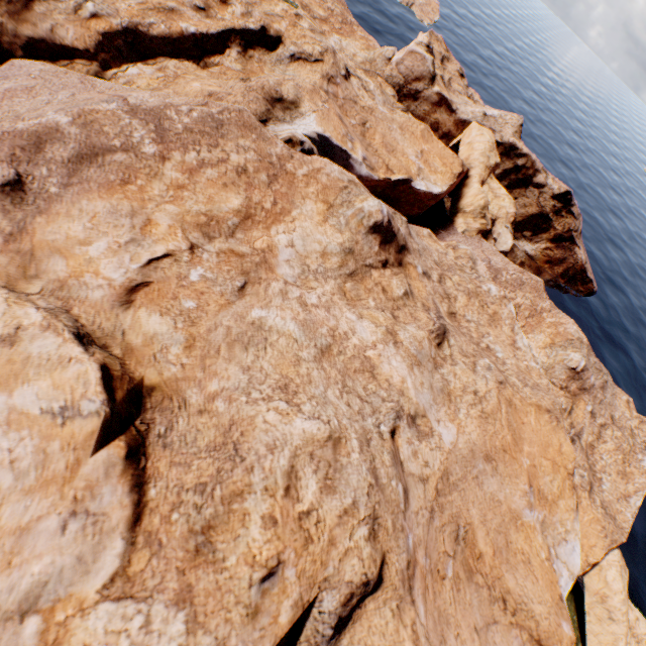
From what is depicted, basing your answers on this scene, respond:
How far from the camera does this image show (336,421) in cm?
1398

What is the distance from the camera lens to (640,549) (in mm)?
36906

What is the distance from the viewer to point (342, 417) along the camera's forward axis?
47.2 feet

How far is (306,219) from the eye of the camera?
69.7 feet

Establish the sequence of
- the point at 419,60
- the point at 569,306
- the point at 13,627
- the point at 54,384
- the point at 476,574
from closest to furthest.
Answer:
the point at 13,627
the point at 54,384
the point at 476,574
the point at 419,60
the point at 569,306

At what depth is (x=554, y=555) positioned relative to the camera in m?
17.7

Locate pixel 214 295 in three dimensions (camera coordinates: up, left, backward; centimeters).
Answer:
(141, 551, -1641)

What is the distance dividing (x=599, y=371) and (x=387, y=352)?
30654 mm

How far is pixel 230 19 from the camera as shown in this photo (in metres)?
28.0

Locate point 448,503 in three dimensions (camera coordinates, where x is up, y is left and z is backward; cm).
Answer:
(-905, -631, -1622)

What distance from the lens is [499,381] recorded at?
2062 cm

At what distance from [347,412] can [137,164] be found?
16.2 m

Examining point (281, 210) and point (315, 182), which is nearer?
point (281, 210)

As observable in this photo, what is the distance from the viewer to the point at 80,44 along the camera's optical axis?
21344 millimetres

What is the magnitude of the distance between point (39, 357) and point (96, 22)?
24784 mm

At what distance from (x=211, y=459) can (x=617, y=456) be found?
39.5 meters

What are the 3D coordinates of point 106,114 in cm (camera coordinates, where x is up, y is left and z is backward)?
(1052, 1092, -1630)

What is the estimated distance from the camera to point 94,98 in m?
17.4

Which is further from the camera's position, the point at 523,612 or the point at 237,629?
the point at 523,612

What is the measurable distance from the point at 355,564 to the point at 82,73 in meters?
32.5

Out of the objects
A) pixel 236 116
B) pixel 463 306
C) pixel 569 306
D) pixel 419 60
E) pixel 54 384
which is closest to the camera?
pixel 54 384

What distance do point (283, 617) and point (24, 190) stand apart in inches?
755

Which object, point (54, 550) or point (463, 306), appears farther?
point (463, 306)
